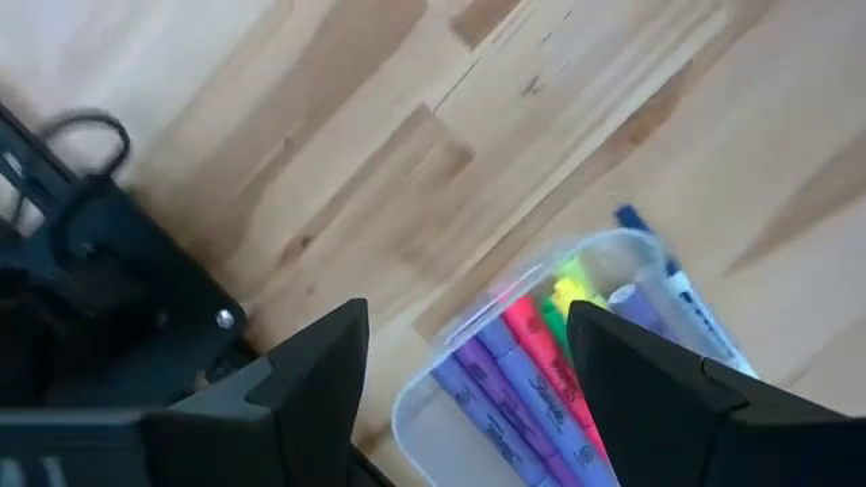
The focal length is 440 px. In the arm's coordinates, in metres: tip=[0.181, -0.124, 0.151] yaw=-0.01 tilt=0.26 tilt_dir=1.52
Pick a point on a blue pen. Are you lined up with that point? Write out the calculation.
Blue pen: pixel (627, 214)
Where the gripper would land: (451, 258)
Gap right in the image ≈ 0.102 m
Gap up in the image ≈ 0.027 m
Image right, in the arm's axes = (cos(yaw), sin(yaw)) = (cos(-0.01), sin(-0.01)) = (1.000, -0.010)
Image up, in the arm's axes = (-sin(yaw), cos(yaw)) = (0.010, 1.000)
Move = gap right · image right + gap up · image up = 0.102 · (1.000, -0.010) + 0.027 · (0.010, 1.000) = (0.102, 0.026) m
Goal = tip + move = (0.181, -0.124) + (0.102, 0.026) = (0.283, -0.098) m
Distance to move = √(0.102² + 0.026²) = 0.105 m
Lined up (within 0.02 m)? 0.105 ≥ 0.02, so no
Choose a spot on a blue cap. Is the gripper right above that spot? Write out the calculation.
Blue cap: pixel (497, 338)
Where the gripper would land: (451, 258)
Gap right in the image ≈ 0.024 m
Gap up in the image ≈ -0.043 m
Image right, in the arm's axes = (cos(yaw), sin(yaw)) = (cos(-0.01), sin(-0.01)) = (1.000, -0.010)
Image up, in the arm's axes = (-sin(yaw), cos(yaw)) = (0.010, 1.000)
Move = gap right · image right + gap up · image up = 0.024 · (1.000, -0.010) + (-0.043) · (0.010, 1.000) = (0.024, -0.043) m
Goal = tip + move = (0.181, -0.124) + (0.024, -0.043) = (0.205, -0.167) m
Distance to move = √(0.024² + (-0.043)²) = 0.049 m
Lined up (within 0.02 m)? 0.049 ≥ 0.02, so no
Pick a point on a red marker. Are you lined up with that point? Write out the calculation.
Red marker: pixel (524, 319)
Where the gripper would land: (451, 258)
Gap right in the image ≈ 0.040 m
Gap up in the image ≈ -0.032 m
Image right, in the arm's axes = (cos(yaw), sin(yaw)) = (cos(-0.01), sin(-0.01)) = (1.000, -0.010)
Image up, in the arm's axes = (-sin(yaw), cos(yaw)) = (0.010, 1.000)
Move = gap right · image right + gap up · image up = 0.040 · (1.000, -0.010) + (-0.032) · (0.010, 1.000) = (0.040, -0.032) m
Goal = tip + move = (0.181, -0.124) + (0.040, -0.032) = (0.221, -0.156) m
Distance to move = √(0.040² + (-0.032)²) = 0.051 m
Lined up (within 0.02 m)? 0.051 ≥ 0.02, so no
